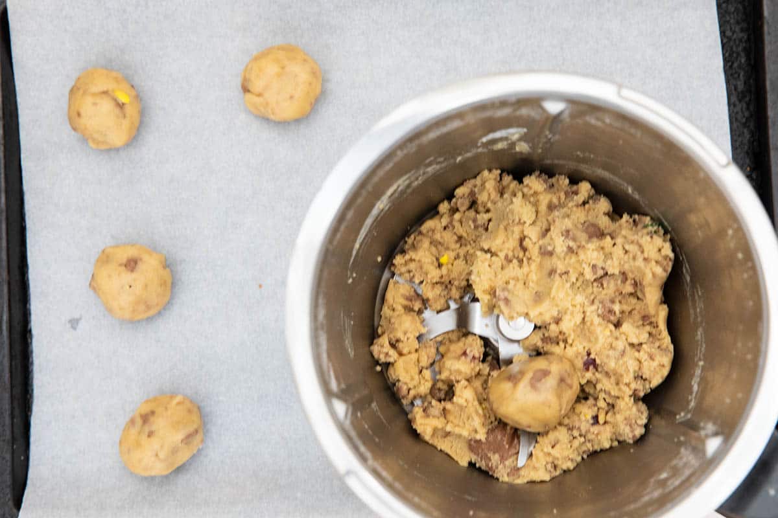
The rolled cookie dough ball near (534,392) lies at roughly 37 cm from the camera.
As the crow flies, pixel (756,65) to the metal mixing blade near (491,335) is 21 cm.
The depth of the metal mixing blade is 40 cm.
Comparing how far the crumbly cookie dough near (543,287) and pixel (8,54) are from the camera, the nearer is the crumbly cookie dough near (543,287).
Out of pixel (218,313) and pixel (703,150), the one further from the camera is pixel (218,313).
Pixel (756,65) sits 47 cm from the camera.
